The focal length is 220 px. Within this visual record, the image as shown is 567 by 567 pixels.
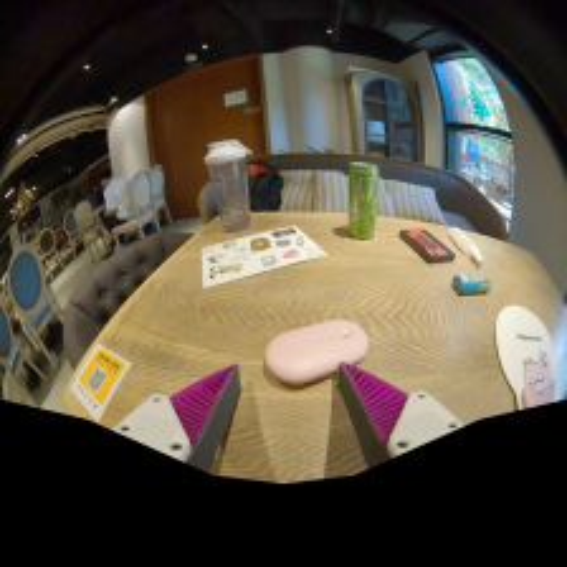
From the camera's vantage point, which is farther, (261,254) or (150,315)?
(261,254)

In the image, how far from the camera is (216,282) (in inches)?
13.63

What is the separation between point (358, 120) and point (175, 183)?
2723 mm

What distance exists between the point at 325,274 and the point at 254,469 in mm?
279

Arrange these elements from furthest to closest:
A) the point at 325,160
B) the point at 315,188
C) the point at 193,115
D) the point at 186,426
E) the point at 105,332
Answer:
the point at 193,115
the point at 325,160
the point at 315,188
the point at 105,332
the point at 186,426

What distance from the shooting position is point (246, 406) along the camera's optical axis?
0.180 metres

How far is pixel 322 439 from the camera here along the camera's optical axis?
148 millimetres

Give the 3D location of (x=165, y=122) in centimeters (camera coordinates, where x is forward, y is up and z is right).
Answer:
(229.3, 243.5, -179.6)

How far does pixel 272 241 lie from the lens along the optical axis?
0.445m

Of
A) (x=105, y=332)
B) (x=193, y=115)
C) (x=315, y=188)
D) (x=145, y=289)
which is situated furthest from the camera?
(x=193, y=115)

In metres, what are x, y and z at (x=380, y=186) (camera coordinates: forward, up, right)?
(1.138, 0.577, 0.578)

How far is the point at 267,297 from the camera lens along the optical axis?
30.5 centimetres

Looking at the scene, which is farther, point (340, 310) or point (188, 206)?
point (188, 206)

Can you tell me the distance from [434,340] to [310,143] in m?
2.797

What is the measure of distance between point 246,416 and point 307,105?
9.876 feet

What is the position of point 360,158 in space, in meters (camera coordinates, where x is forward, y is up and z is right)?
(1.222, 0.818, 0.503)

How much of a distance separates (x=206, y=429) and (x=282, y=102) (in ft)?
10.113

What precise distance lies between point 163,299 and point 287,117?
9.299 feet

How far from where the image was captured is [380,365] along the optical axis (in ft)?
0.656

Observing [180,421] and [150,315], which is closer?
[180,421]

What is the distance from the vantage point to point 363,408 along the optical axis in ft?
0.307

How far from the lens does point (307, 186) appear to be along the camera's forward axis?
1224 millimetres

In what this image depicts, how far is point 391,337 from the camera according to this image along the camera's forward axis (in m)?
0.226
